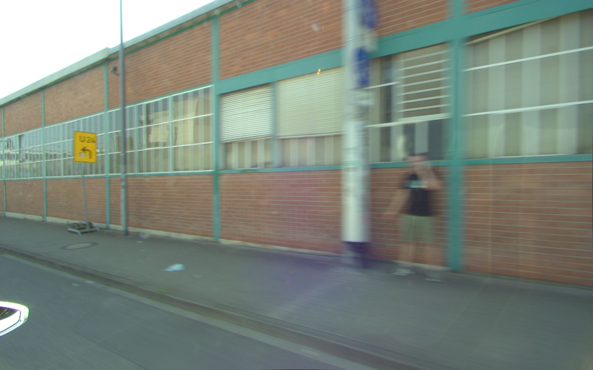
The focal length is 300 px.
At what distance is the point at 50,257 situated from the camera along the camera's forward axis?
6.35m

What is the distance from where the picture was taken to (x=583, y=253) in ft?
12.1

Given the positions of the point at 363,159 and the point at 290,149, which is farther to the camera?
the point at 290,149

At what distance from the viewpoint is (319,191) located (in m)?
5.65

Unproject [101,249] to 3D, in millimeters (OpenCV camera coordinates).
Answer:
(-4443, 1299, 6885)

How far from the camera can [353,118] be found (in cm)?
465

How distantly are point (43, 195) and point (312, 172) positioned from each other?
12.9 m

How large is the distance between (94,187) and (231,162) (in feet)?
19.8

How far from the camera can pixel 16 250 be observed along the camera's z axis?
7.26m

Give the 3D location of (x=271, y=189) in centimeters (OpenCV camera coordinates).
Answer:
(-52, -2, 624)

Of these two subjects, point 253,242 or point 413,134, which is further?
point 253,242

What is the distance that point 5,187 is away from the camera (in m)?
15.3

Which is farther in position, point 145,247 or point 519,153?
point 145,247

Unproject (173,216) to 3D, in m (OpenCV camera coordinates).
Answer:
(-3.29, 0.66, 8.06)

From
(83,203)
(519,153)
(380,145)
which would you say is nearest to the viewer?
(519,153)

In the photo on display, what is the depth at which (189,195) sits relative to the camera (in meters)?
7.67

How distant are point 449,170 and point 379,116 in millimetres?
1530

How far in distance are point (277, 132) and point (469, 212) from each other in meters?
3.72

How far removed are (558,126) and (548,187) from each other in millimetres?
814

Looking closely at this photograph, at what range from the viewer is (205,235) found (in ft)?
24.1

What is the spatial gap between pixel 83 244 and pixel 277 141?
5.55 m

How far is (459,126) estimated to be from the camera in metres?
4.39

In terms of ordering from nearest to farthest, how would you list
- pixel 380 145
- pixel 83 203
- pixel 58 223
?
pixel 380 145, pixel 83 203, pixel 58 223
